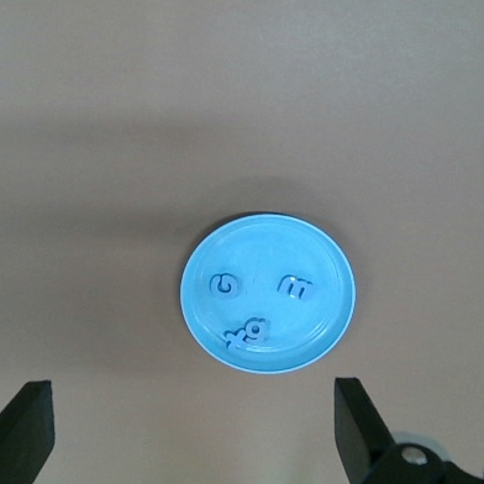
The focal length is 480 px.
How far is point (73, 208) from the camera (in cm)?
54.9
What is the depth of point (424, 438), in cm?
61.3
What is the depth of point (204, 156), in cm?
52.6
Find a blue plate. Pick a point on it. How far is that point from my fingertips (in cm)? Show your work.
Where the fingertips would meet: pixel (193, 387), depth: about 16.4 cm
Blue plate: pixel (267, 284), depth: about 55.8 cm
Forward = object depth - fingertip depth = 55.8 - 16.4 = 39.4 cm
Right of the fingertips: about 6.0 cm
Down from the fingertips: about 2.4 cm
Total distance = sqrt(forward^2 + right^2 + down^2) = sqrt(39.4^2 + 6.0^2 + 2.4^2) = 39.9 cm
